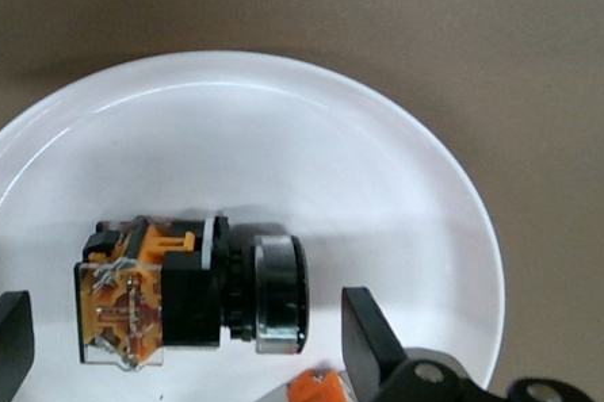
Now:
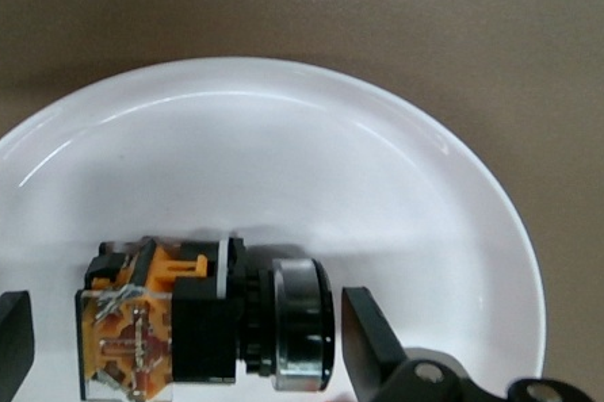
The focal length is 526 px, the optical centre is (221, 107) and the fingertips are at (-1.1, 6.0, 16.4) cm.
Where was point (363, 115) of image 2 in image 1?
[338, 104]
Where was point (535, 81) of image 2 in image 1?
[497, 71]
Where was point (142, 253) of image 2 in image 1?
[135, 231]
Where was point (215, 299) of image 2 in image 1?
[200, 270]
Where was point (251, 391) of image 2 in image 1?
[235, 355]
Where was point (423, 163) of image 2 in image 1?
[394, 149]
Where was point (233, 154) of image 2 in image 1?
[219, 140]
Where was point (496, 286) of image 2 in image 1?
[462, 261]
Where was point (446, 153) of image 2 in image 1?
[414, 140]
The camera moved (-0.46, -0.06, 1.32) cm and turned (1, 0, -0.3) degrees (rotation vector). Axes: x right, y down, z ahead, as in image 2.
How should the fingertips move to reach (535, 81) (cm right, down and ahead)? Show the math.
In image 1: (497, 71)
Lens distortion: small
With the camera's turn undone = (497, 71) rotated by (-1, 0, 0.3) degrees = (497, 82)
Shift in x = 497 - 535 = -38 px
Pixels from centre = 497 - 221 = 276 px
Depth = (focal length × move right - pixels from centre × move ahead) / shift = (526 × (-0.46) - 276 × 1.32) / (-38) = (-241.96 - 364.32) / (-38) = -606.28 / (-38) = 16.0 cm
Right of the camera = (x - centre x) × depth / focal length = (535 - 221) × 16.0 / 526 = 9.6 cm
Down from the camera = (y - centre y) × depth / focal length = (81 - 107) × 16.0 / 526 = -0.8 cm
Offset = (right, down, depth) - fingertips = (9.6, -0.8, 16.0) - (-1.1, 6.0, 16.4) = (10.7, -6.8, -0.4) cm
Is that point where the fingertips would close? no
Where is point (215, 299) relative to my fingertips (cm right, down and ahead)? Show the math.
In image 1: (200, 270)
Lens distortion: small
With the camera's turn undone = (200, 270) rotated by (-1, 0, 0.3) degrees = (199, 280)
Shift in y = 280 - 299 = -19 px
Pixels from centre = 280 - 107 = 173 px
Depth = (focal length × move down - pixels from centre × move ahead) / shift = (526 × (-0.06) - 173 × 1.32) / (-19) = (-31.56 - 228.36) / (-19) = -259.92 / (-19) = 13.7 cm
Right of the camera = (x - centre x) × depth / focal length = (215 - 221) × 13.7 / 526 = -0.2 cm
Down from the camera = (y - centre y) × depth / focal length = (299 - 107) × 13.7 / 526 = 5.0 cm
Offset = (right, down, depth) - fingertips = (-0.2, 5.0, 13.7) - (-1.1, 6.0, 16.4) = (0.9, -1.0, -2.7) cm
Is that point where the fingertips would close? maybe
